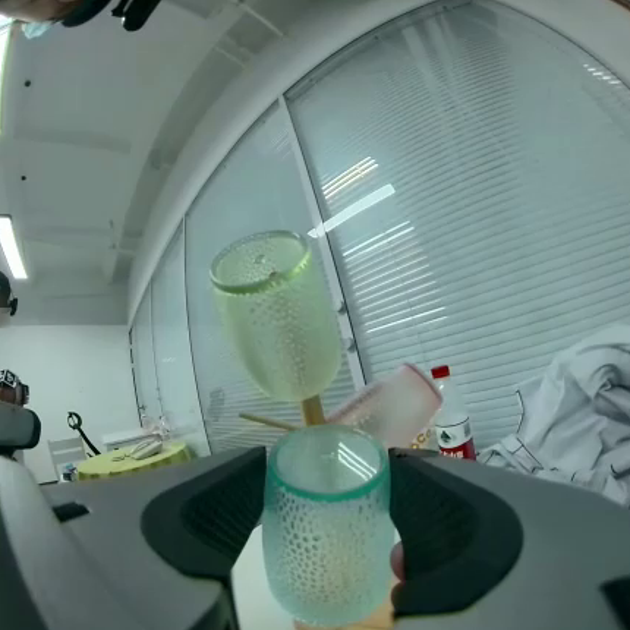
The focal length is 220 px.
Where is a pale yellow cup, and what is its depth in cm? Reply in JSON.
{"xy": [279, 315], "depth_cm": 10.5}
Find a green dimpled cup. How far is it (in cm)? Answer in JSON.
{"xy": [324, 542], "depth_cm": 7.1}
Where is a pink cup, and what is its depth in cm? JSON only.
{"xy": [388, 399], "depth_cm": 19.1}
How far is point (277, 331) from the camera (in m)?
0.11
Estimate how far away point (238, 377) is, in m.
0.93
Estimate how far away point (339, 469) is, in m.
0.08
